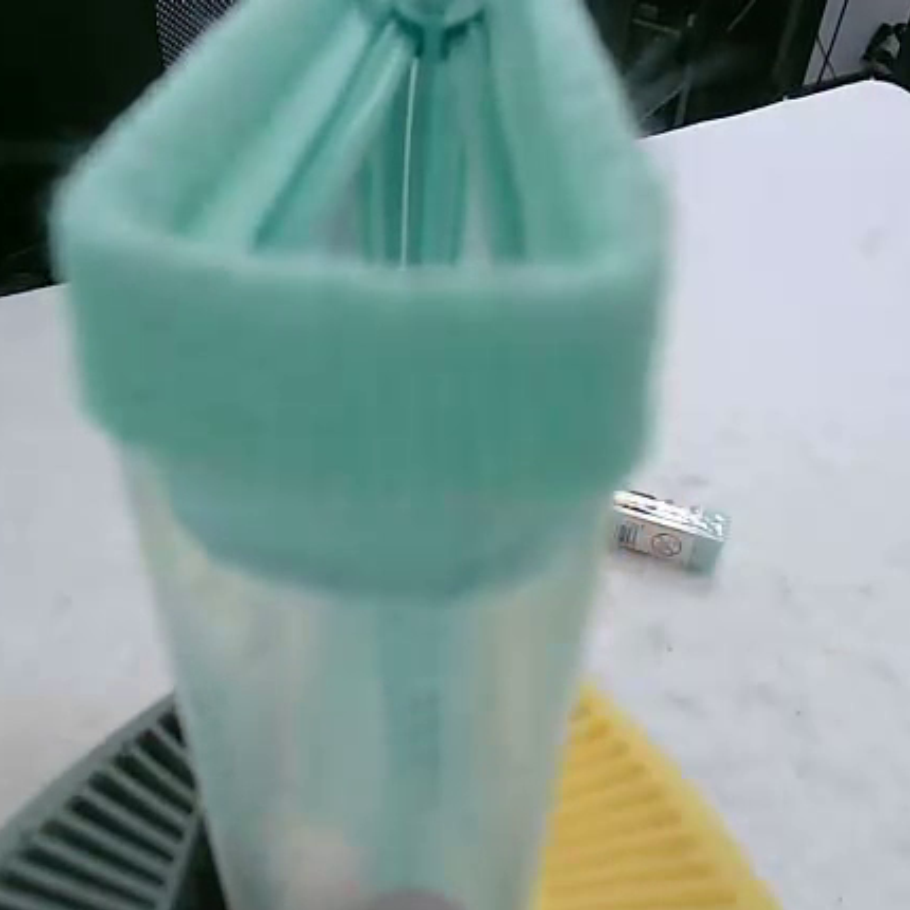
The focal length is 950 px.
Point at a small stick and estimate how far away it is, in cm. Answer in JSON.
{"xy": [667, 530], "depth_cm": 31.9}
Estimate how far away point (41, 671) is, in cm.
29.0
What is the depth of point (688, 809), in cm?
9.6
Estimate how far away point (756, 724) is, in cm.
27.7
